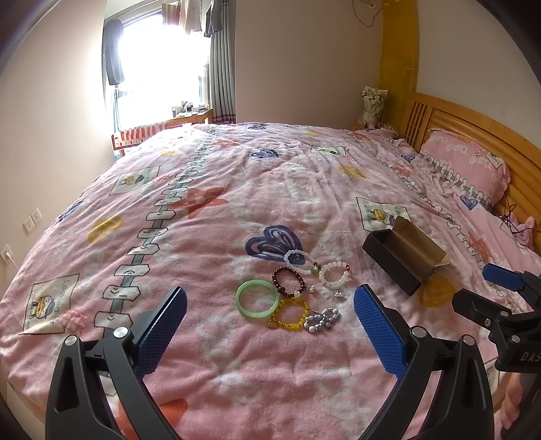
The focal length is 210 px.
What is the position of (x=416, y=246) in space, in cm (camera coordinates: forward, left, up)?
(41.1, -35.7, -3.4)

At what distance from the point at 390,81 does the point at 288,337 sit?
7.546 feet

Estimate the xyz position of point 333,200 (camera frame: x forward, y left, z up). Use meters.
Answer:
(0.580, -0.187, 0.094)

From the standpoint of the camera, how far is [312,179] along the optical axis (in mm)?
680

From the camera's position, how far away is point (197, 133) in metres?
1.157

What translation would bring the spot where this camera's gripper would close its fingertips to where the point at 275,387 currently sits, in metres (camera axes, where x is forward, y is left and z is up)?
(0.095, -0.008, -0.175)

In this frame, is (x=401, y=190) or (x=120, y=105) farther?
(x=120, y=105)

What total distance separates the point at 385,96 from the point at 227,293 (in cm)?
214.6

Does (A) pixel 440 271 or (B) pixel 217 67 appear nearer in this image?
(A) pixel 440 271

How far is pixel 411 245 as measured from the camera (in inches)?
16.04

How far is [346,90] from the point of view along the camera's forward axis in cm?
162.1

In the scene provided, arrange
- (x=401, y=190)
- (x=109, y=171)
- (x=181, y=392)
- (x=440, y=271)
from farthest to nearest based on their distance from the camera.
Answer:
(x=109, y=171) > (x=401, y=190) > (x=440, y=271) > (x=181, y=392)

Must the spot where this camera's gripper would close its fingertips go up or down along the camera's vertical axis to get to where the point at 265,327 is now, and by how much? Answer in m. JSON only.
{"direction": "down", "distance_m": 0.113}

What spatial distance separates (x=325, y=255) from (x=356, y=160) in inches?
27.46

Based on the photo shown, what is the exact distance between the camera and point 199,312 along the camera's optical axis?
31.3 centimetres

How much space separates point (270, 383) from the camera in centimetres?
23.0

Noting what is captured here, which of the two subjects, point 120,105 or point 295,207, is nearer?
point 295,207

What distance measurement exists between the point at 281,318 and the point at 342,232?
0.258 m

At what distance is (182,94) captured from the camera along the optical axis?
2129mm

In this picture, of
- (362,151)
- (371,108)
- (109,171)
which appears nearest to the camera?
(109,171)

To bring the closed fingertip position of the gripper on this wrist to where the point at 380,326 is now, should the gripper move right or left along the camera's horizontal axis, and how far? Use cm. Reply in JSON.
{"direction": "right", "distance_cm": 5.3}

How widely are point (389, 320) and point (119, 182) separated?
889mm

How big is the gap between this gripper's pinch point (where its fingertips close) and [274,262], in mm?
279

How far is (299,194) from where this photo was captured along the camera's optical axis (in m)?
0.606

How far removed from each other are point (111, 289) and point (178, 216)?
258 millimetres

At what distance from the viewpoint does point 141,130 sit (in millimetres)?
1714

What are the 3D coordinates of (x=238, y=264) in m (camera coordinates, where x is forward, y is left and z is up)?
(0.399, 0.060, -0.062)
